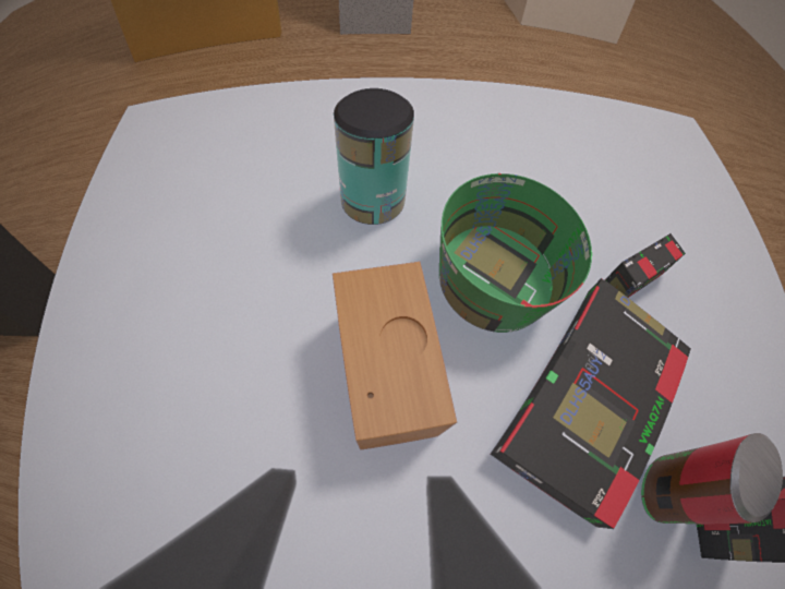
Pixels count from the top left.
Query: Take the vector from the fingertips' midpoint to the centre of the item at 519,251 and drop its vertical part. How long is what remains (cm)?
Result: 21.6
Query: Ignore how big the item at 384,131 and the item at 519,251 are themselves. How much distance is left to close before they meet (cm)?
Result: 5.0
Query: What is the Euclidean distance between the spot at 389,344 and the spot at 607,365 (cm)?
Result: 19.4
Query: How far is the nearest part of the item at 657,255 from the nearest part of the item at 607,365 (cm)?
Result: 0.4
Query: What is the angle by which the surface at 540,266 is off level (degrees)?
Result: 1
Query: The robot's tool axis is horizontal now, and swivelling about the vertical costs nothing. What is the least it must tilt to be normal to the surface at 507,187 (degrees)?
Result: 6
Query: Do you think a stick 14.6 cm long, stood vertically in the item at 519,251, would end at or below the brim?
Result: no
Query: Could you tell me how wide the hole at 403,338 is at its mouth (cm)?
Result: 3.1
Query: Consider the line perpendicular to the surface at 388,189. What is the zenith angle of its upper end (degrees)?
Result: 90
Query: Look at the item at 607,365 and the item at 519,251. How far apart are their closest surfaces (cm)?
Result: 2.5
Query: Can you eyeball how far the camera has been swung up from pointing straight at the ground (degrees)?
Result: 26
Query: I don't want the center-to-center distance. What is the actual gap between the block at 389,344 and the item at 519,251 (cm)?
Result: 2.4
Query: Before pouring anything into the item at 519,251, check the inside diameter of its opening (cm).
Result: 12.7
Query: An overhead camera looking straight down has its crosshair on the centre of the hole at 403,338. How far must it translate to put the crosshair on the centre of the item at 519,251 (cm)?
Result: 13.1
